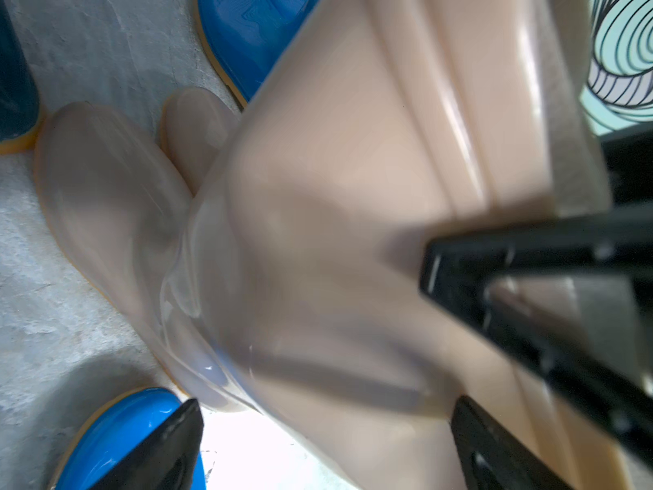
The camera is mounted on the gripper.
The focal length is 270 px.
The separation between the fingertips and the orange-soled blue boot near (247, 31) measures 14.2 inches.
